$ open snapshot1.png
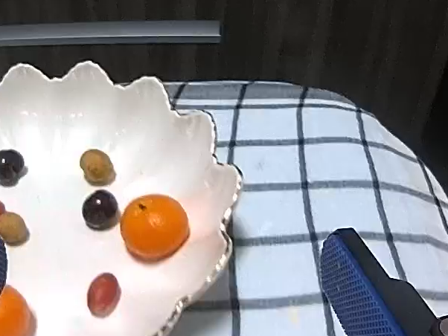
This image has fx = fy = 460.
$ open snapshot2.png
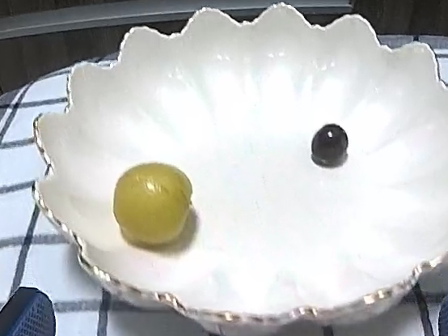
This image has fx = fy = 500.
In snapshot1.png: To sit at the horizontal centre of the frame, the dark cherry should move right.
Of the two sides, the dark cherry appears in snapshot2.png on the right.
